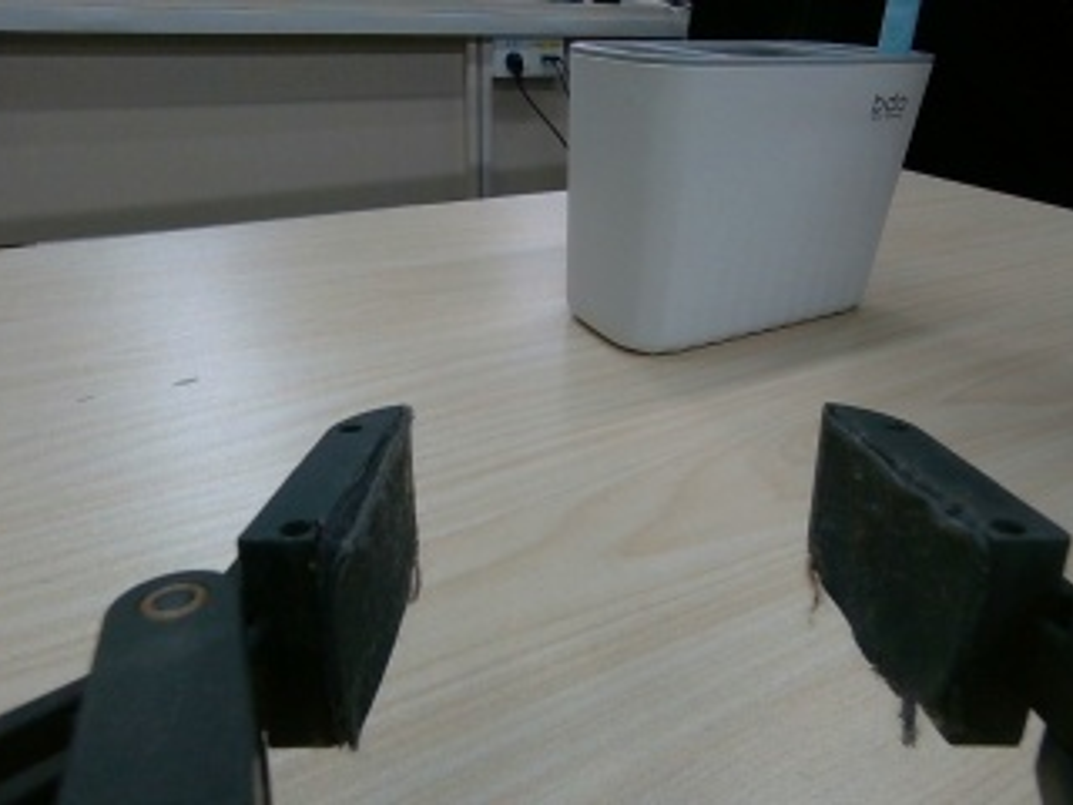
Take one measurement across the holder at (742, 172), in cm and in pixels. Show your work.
True size ≈ 14.5 cm
Edge pixels: (568, 204), (904, 160)
Apparent size = √((904 - 568)² + (204 - 160)²) = 339 px
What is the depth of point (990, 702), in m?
0.07
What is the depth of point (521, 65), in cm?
160.0
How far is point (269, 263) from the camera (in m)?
0.38
